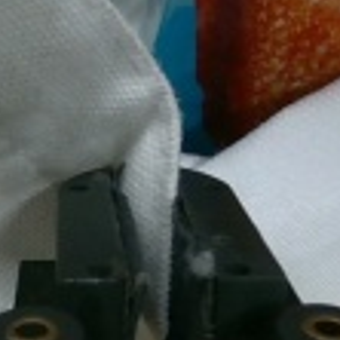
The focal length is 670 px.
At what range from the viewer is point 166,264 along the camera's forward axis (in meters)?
0.091

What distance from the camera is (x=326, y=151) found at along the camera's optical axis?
0.443 ft

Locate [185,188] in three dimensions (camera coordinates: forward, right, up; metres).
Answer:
(0.099, 0.002, -0.003)

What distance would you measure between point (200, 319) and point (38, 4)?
0.144ft

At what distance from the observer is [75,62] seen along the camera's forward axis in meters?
0.089

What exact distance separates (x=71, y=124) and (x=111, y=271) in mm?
26

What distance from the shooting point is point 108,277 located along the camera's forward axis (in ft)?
0.244

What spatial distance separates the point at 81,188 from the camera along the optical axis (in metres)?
0.096

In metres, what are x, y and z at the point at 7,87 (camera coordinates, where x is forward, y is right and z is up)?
(0.087, -0.022, 0.011)

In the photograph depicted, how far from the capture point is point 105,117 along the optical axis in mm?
94

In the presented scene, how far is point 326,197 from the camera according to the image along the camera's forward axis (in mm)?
132

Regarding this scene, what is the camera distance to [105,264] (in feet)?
0.250

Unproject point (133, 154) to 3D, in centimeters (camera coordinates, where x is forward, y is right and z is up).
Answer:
(9.7, -0.6, 0.2)

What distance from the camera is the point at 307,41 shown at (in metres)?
0.154
